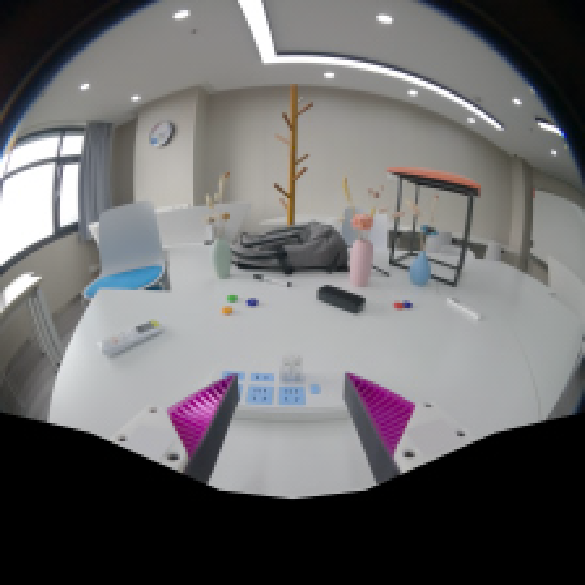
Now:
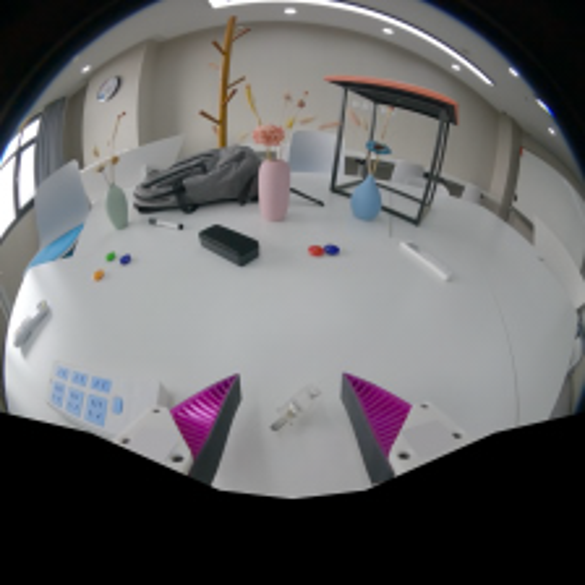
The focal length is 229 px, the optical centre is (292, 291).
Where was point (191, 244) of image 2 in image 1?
[308, 297]
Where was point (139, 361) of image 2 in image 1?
[308, 367]
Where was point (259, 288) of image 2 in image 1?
[373, 327]
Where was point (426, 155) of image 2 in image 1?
[453, 220]
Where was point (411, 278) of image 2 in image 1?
[457, 320]
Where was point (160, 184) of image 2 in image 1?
[262, 246]
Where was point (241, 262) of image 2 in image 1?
[355, 312]
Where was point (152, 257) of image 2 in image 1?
[278, 303]
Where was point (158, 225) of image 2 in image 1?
[264, 280]
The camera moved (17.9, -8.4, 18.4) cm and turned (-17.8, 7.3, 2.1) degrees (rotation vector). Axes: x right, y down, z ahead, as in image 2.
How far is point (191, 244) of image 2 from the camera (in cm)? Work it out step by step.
Same point in image 1: (308, 297)
Lens distortion: too large to triangulate
Depth ≈ 46.6 cm
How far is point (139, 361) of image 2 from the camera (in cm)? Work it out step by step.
Same point in image 1: (308, 367)
Lens distortion: too large to triangulate
Depth ≈ 24.0 cm
